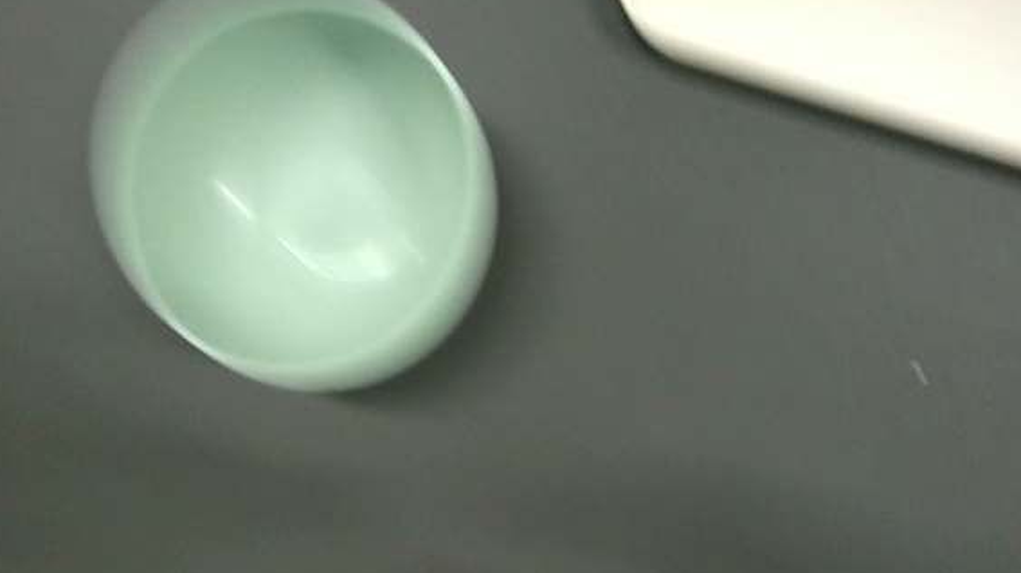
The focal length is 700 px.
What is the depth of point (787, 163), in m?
0.285
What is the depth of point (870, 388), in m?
0.299
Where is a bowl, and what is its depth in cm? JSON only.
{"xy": [299, 175], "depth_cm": 29.1}
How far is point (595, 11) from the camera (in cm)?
27.9
